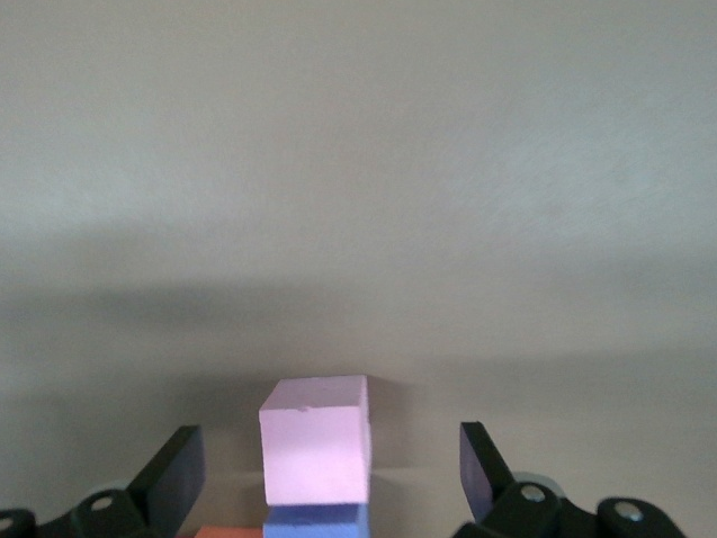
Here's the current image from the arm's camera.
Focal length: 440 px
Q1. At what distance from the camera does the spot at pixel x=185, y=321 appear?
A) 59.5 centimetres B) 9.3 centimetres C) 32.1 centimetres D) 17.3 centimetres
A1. C

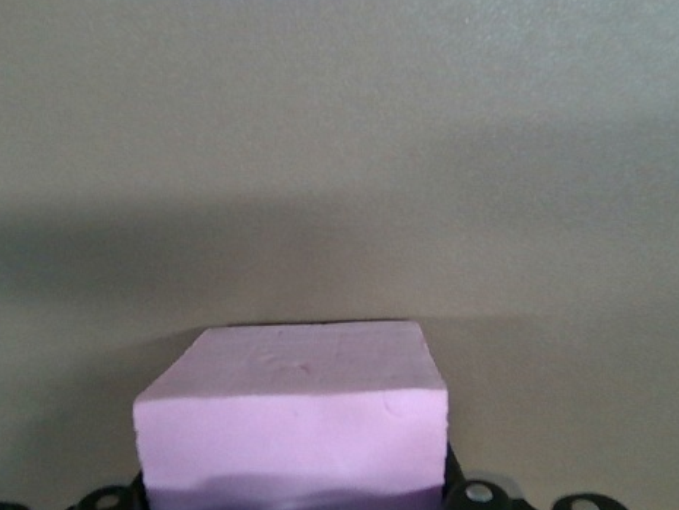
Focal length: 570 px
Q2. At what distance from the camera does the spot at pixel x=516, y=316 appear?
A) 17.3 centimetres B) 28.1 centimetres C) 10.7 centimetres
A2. A

